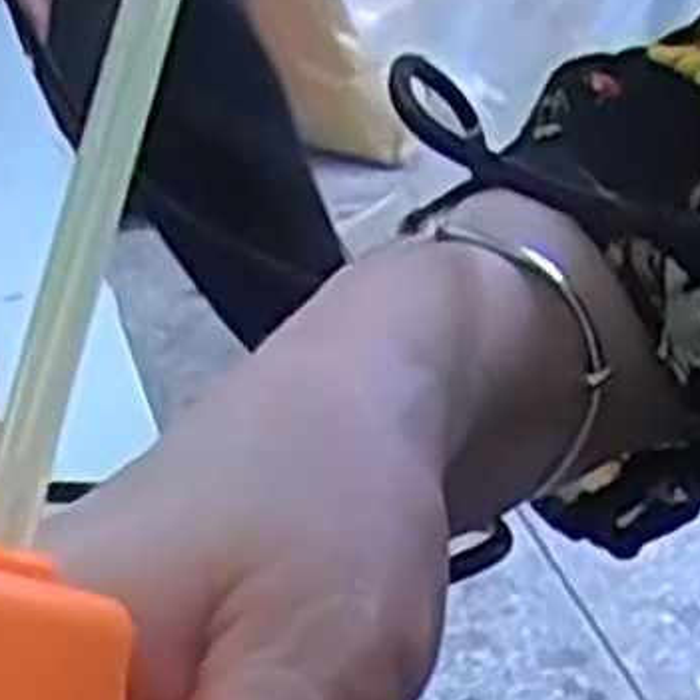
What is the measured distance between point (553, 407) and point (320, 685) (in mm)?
116

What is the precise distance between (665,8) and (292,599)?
174.7 cm

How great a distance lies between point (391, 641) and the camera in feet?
0.706

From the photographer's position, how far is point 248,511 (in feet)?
0.722

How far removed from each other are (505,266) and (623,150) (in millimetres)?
63

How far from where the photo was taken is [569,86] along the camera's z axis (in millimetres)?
374

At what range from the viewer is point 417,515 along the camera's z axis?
234 millimetres

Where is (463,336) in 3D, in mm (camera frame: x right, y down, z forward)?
(20, -2, 277)

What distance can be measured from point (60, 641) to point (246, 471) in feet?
0.177

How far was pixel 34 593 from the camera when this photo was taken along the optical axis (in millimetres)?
179

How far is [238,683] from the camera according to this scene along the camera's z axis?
204mm

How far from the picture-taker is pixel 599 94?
0.360 metres

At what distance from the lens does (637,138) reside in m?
0.353

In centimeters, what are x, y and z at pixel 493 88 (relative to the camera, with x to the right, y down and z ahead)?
(17.9, -32.4, 196.9)

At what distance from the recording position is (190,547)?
215mm

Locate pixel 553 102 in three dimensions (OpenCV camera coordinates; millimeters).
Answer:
(49, -60, 382)
